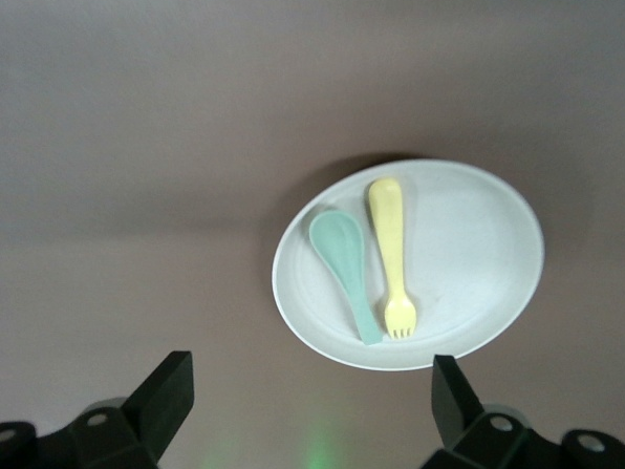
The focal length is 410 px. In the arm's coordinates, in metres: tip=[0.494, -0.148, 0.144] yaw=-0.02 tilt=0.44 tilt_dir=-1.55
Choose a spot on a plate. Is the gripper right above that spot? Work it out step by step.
Plate: pixel (472, 252)
Where the gripper would land: (318, 219)
Error right in the image ≈ 0.117 m
Error up in the image ≈ -0.044 m
Image right, in the arm's axes = (cos(yaw), sin(yaw)) = (cos(-0.02), sin(-0.02)) = (1.000, -0.020)
Image up, in the arm's axes = (-sin(yaw), cos(yaw)) = (0.020, 1.000)
Move = error right * image right + error up * image up = 0.117 * (1.000, -0.020) + (-0.044) * (0.020, 1.000) = (0.116, -0.046) m
Goal = tip + move = (0.494, -0.148) + (0.116, -0.046) = (0.610, -0.194) m
Length of the move = sqrt(0.116^2 + (-0.046)^2) = 0.125 m
Lined up (within 0.02 m)? 0.125 >= 0.02, so no
